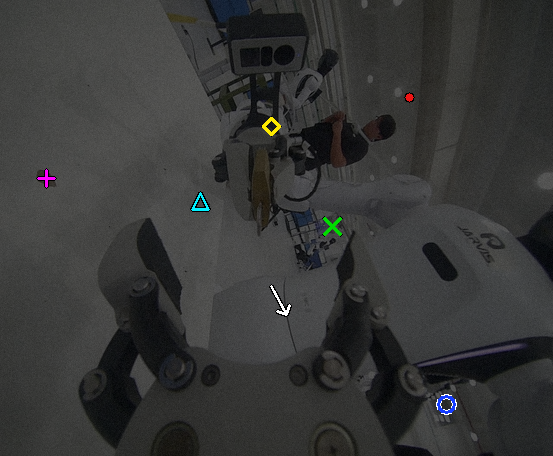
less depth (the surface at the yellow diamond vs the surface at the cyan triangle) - the surface at the yellow diamond
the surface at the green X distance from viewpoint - 209.4 in
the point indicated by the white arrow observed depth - 15.3 in
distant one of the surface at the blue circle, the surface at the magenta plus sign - the surface at the blue circle
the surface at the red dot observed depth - 148.1 in
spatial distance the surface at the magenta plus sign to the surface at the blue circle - 238.0 in
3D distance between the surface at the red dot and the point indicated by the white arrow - 202.4 in
